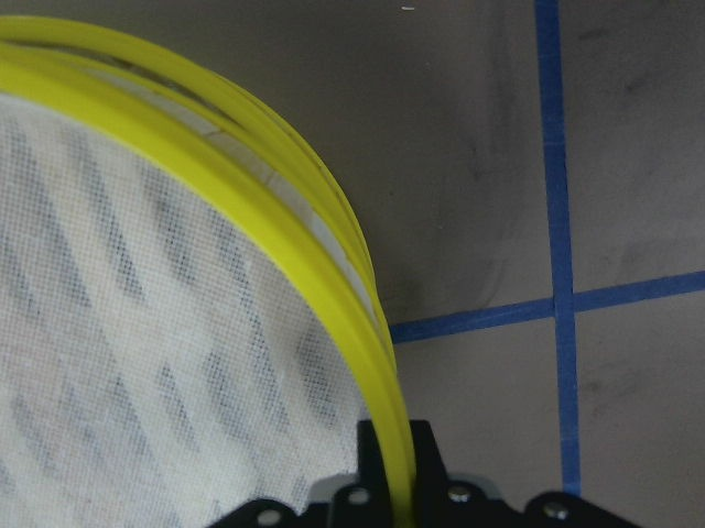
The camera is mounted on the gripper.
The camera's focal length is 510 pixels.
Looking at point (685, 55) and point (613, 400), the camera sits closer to point (685, 55).
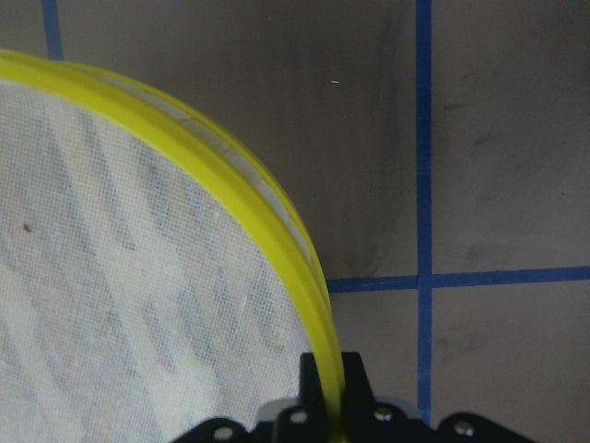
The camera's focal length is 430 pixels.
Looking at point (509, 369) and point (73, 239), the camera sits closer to point (73, 239).
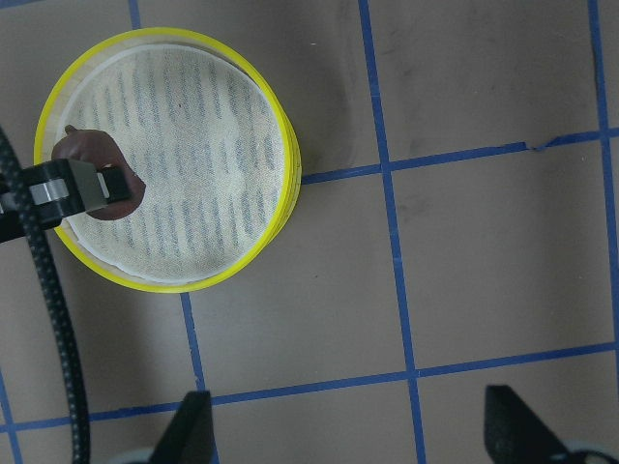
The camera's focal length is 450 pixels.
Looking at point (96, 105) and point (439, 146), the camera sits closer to point (96, 105).
